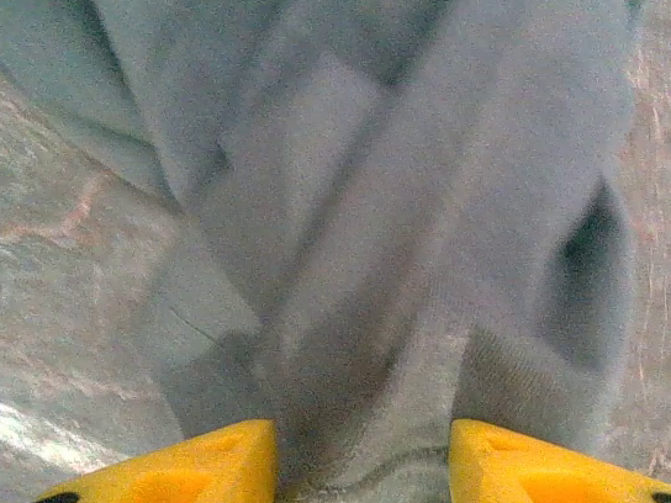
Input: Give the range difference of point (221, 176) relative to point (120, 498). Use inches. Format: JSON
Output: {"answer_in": 1.1}
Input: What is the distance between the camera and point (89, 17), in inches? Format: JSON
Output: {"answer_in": 3.8}
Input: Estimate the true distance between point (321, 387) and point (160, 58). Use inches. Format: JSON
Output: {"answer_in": 2.8}
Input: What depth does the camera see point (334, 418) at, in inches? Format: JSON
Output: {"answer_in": 3.6}
